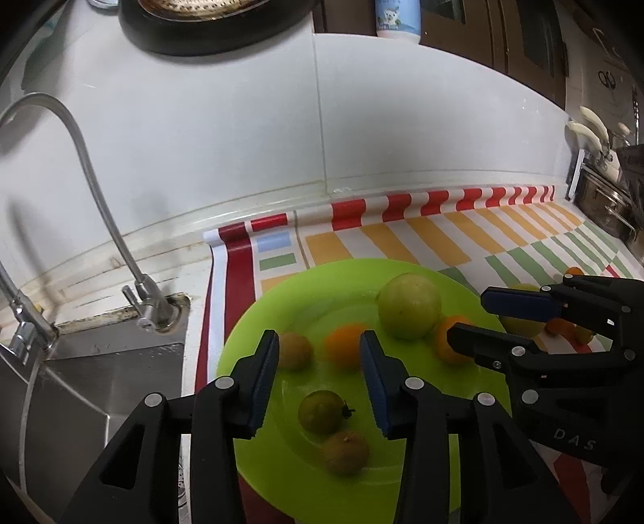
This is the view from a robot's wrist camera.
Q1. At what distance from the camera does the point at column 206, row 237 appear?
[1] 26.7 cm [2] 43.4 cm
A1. 1

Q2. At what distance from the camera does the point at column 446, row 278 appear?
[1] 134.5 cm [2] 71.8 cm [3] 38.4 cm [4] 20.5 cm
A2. 4

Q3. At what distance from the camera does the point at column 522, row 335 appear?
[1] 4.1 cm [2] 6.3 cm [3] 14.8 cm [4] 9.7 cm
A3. 3

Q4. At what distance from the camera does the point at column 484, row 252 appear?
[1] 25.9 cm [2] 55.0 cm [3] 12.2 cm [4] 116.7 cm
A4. 1

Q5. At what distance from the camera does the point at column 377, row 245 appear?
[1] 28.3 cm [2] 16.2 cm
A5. 1

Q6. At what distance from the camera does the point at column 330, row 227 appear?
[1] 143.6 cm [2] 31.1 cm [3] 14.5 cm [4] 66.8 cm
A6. 2

